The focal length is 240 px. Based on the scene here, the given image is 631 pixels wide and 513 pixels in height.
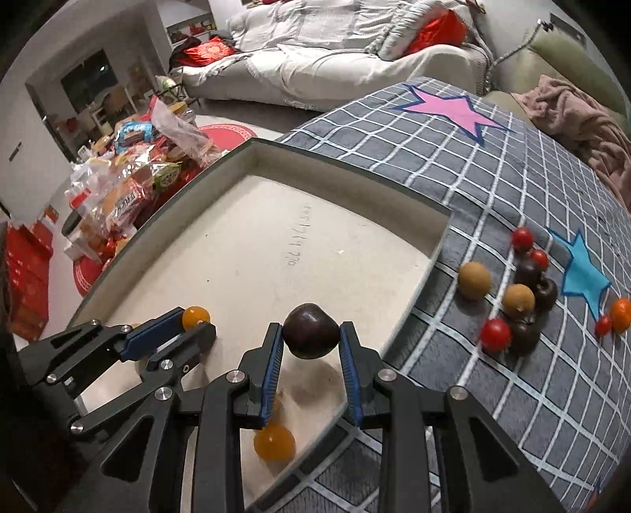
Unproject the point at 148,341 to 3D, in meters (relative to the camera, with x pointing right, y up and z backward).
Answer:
(-0.101, -0.045, -0.123)

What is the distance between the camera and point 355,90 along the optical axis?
2.783 feet

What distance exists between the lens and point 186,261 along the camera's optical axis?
193 mm

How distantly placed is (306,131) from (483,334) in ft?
0.935

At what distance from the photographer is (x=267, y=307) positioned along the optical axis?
162 millimetres

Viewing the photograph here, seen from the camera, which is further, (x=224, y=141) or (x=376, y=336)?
(x=224, y=141)

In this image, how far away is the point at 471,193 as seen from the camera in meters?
0.190

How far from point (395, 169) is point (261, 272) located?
16.6cm

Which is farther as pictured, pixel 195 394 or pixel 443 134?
pixel 443 134

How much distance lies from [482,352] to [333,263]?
0.127m

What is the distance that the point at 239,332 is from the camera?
0.156 meters

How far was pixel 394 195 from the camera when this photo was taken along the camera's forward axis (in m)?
0.172

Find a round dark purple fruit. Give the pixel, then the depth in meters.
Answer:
(312, 336), 0.112 meters

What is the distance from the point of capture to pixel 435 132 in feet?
0.848

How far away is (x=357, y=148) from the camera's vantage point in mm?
248

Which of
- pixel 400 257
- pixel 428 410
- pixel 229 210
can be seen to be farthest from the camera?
pixel 229 210

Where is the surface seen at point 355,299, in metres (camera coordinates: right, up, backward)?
(0.030, -0.020, -0.158)

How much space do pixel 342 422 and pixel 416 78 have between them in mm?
625
